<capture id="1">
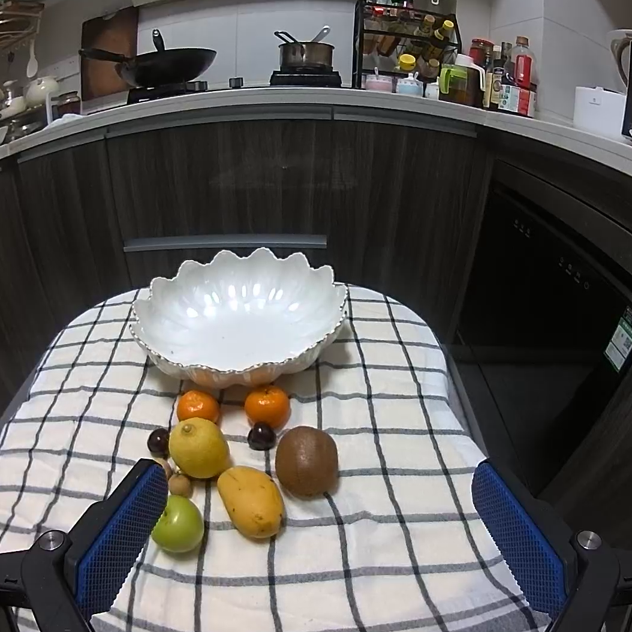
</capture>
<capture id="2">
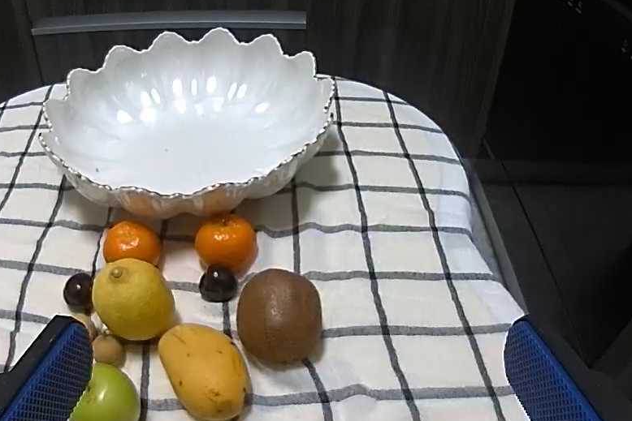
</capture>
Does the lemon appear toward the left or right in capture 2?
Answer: Left
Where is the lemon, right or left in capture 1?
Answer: Left
